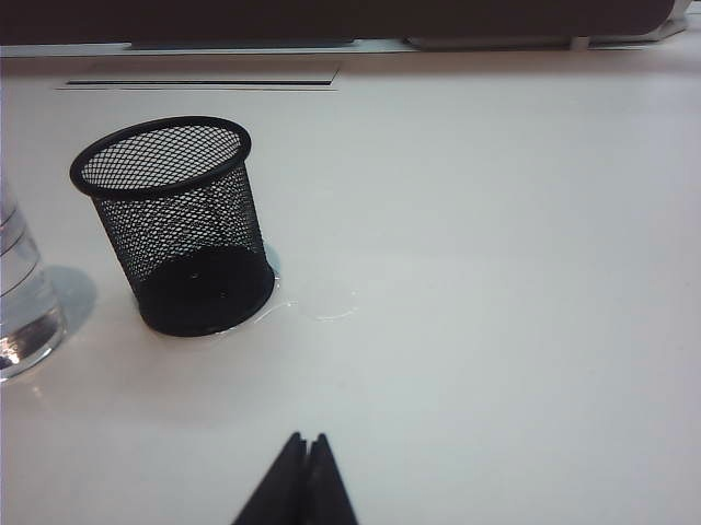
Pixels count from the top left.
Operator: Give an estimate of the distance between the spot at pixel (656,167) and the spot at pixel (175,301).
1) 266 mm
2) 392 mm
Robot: 2) 392 mm
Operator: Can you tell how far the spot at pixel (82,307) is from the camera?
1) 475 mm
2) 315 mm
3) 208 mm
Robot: 2) 315 mm
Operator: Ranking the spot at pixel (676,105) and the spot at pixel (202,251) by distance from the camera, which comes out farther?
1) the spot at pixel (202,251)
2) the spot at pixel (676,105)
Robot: 2) the spot at pixel (676,105)
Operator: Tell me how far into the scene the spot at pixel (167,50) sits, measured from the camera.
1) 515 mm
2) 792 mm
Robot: 2) 792 mm
